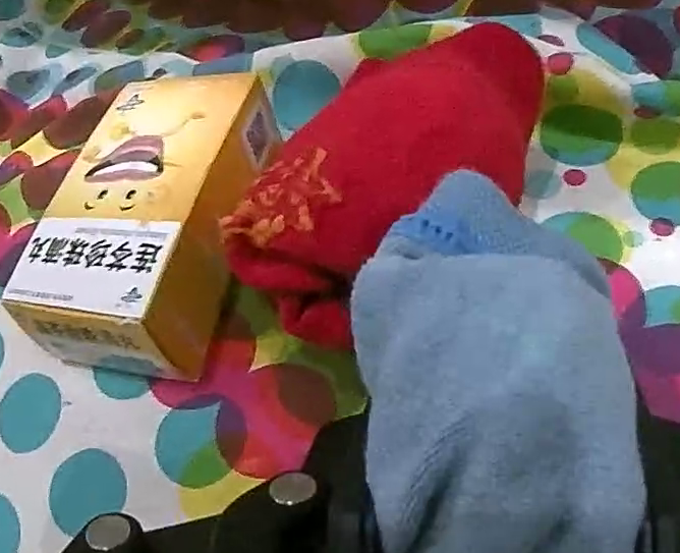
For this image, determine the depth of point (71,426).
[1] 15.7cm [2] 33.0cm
[1] 15.7cm
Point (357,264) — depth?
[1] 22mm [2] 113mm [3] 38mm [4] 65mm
[2] 113mm
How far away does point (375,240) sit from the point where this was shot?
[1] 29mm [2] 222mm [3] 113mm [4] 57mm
[3] 113mm
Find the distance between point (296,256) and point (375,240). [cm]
1.5cm.
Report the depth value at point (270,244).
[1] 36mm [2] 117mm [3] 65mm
[2] 117mm
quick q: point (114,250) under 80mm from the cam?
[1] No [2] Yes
[1] No
